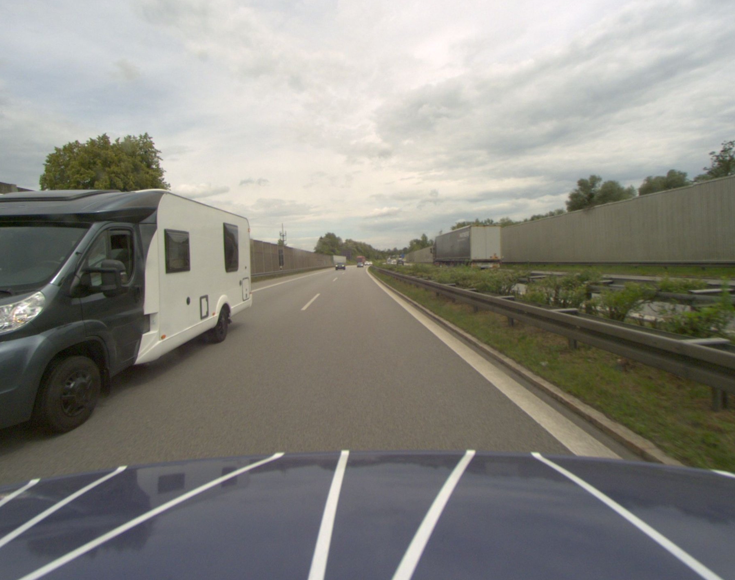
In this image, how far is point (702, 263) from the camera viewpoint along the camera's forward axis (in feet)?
56.9

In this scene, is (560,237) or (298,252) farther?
(298,252)

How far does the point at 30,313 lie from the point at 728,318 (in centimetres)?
692

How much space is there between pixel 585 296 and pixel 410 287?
12166 millimetres

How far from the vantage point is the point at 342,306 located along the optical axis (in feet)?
44.5

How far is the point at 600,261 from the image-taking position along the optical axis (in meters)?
27.2

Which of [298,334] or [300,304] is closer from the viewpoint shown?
[298,334]

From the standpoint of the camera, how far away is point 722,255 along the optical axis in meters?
18.5

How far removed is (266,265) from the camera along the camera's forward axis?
43403mm

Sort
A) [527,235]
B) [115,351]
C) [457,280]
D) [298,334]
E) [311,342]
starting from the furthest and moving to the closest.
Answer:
[527,235], [457,280], [298,334], [311,342], [115,351]

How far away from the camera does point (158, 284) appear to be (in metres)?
4.74

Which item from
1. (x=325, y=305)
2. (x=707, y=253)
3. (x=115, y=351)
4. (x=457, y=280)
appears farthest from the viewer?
(x=707, y=253)

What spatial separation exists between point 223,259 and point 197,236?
1.21 metres

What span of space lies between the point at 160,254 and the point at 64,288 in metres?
1.24

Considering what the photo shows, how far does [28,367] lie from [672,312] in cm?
689

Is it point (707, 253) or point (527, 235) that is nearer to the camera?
point (707, 253)

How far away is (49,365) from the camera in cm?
313

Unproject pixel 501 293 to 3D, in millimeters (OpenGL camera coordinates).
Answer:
(3059, -56, -8854)

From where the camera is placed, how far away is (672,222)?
21.0 metres

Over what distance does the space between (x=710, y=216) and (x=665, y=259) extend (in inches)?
135

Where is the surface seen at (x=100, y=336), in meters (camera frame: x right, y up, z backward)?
(-2.78, -0.48, -3.73)

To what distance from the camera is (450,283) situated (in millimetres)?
12403

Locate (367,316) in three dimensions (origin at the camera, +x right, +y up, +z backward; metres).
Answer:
(-0.06, -0.76, -11.15)
